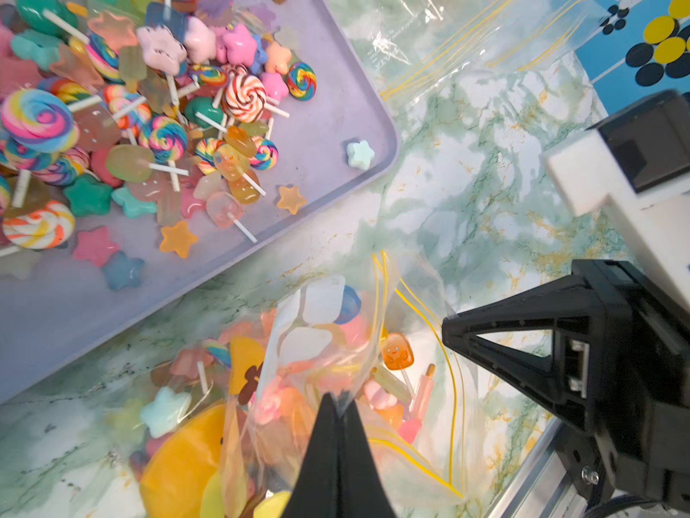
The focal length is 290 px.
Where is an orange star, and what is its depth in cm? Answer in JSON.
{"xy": [177, 239], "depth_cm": 19.0}
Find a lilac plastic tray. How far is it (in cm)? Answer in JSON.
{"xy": [33, 323], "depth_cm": 16.0}
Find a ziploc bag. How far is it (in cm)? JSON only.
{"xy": [420, 40], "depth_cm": 30.6}
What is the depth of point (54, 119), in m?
0.144
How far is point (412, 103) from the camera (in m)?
0.287
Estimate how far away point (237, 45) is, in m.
0.194
